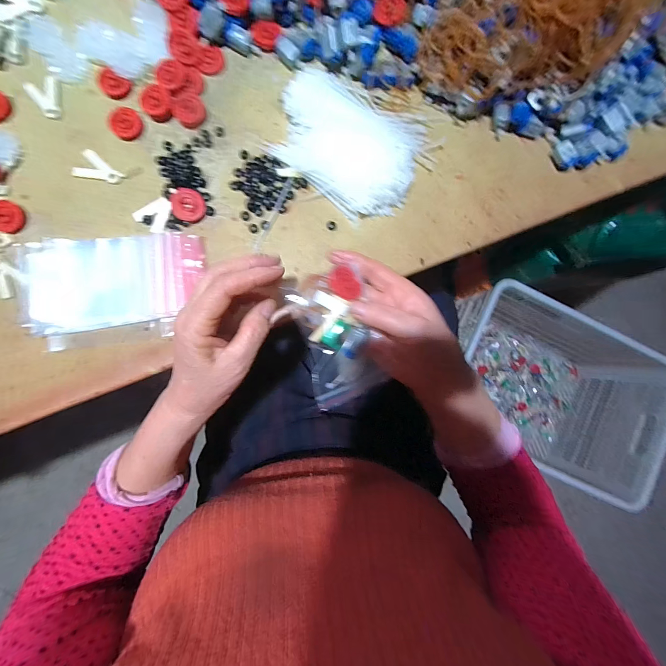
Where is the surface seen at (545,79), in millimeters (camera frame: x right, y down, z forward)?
(223, -266, 309)

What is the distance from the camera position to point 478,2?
28.2 cm

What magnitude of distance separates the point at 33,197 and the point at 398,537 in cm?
48.2

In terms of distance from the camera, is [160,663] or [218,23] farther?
[218,23]

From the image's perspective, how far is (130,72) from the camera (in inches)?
12.24

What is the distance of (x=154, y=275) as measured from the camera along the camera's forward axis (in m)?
0.301

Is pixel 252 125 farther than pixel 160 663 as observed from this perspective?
Yes

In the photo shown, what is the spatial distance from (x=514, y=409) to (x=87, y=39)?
47.86 inches

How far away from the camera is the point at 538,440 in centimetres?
104.4

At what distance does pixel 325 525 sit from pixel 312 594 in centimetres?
5.3

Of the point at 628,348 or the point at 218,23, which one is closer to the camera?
the point at 218,23

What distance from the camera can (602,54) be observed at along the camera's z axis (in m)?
0.285

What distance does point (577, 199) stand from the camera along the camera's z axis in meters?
0.336

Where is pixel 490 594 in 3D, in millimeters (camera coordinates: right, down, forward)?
(120, 200, 224)

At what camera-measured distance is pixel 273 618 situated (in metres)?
0.176

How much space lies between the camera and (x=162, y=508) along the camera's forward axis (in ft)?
0.912

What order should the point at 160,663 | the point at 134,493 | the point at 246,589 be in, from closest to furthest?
the point at 160,663 → the point at 246,589 → the point at 134,493

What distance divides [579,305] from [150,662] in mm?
1493

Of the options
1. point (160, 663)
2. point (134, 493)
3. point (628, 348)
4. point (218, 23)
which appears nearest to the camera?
point (160, 663)

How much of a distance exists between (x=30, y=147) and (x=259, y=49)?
26.5 cm

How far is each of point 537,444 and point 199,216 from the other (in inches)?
49.12

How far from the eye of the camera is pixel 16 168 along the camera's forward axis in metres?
0.304

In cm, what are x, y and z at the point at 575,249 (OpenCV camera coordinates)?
(49.9, -17.2, 60.5)
